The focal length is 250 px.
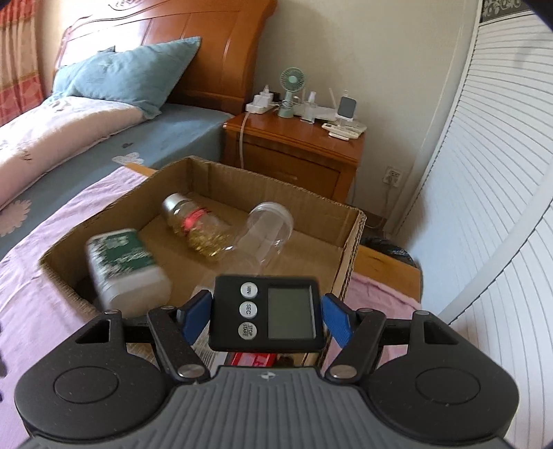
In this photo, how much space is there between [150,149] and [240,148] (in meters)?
0.308

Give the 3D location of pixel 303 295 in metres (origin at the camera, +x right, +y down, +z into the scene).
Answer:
(0.018, 0.029, 0.125)

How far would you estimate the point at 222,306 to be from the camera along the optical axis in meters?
0.121

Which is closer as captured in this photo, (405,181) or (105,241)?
(105,241)

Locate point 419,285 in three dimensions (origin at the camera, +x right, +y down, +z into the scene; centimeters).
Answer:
(21.5, 6.9, 31.6)

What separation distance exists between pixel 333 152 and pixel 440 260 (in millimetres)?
473

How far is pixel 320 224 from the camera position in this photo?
12.62 inches

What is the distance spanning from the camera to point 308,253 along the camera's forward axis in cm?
31.3

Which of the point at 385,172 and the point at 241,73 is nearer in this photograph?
the point at 241,73

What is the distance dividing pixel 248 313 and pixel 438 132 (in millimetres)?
1168

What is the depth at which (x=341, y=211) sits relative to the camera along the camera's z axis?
29.9 cm

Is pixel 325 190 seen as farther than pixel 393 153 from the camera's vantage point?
No

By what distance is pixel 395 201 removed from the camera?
1175 mm

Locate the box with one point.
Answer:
(349, 241)

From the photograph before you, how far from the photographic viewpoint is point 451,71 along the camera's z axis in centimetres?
68.8

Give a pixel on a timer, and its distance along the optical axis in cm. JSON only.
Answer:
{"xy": [268, 312], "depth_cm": 12.0}

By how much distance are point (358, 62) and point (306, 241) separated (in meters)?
0.959

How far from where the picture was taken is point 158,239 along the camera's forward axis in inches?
11.57

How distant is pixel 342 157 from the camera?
2.480ft
